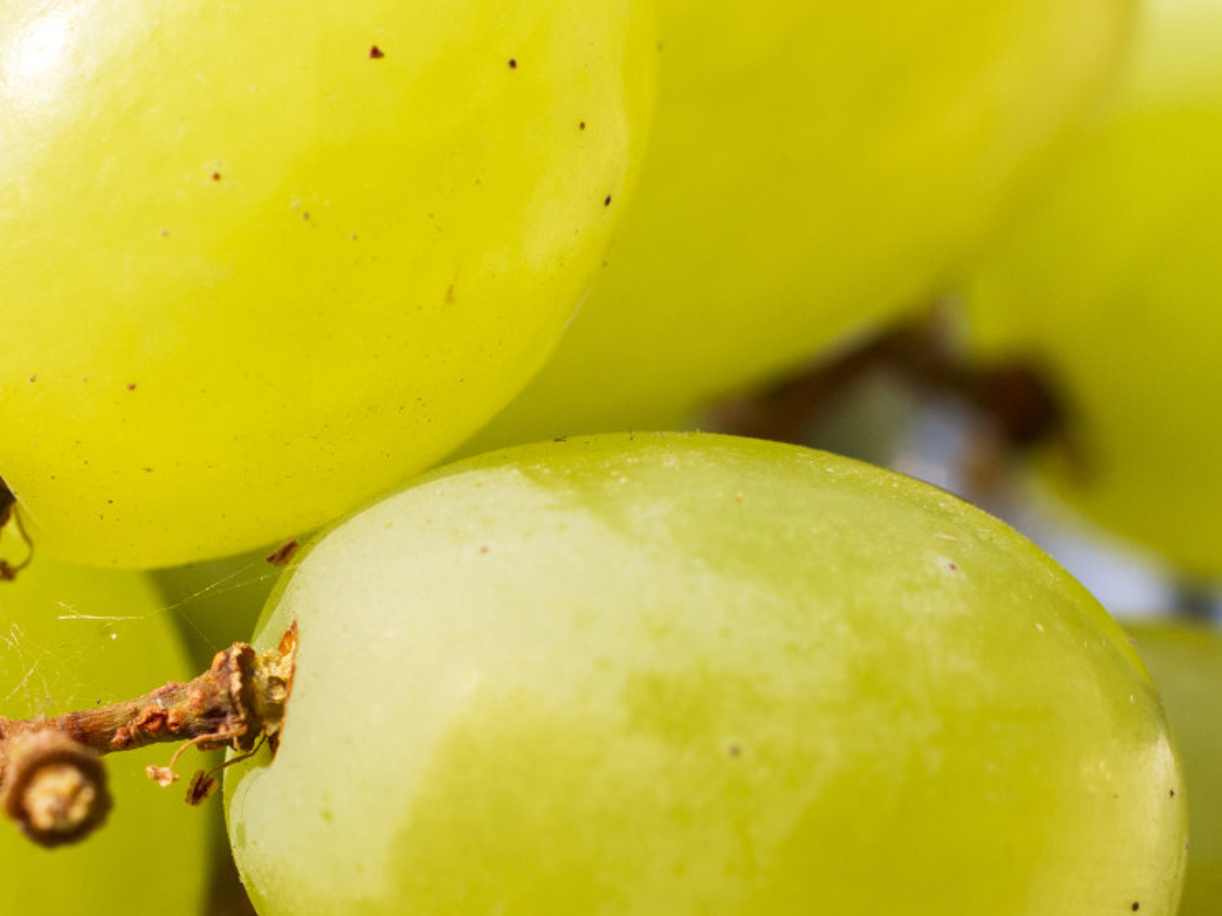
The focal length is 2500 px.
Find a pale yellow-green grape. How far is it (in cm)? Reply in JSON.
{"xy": [711, 807], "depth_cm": 5.9}
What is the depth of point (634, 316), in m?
0.084
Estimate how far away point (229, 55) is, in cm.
6.4
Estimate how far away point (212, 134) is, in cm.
6.4
